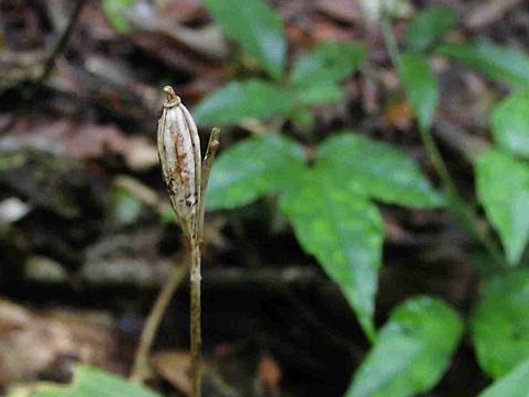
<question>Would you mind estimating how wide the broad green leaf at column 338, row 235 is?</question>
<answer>0.7 inches.</answer>
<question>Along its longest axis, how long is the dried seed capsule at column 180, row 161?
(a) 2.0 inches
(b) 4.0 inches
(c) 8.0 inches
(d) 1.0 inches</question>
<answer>d</answer>
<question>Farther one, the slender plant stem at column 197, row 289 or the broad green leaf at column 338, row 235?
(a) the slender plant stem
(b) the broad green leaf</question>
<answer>b</answer>
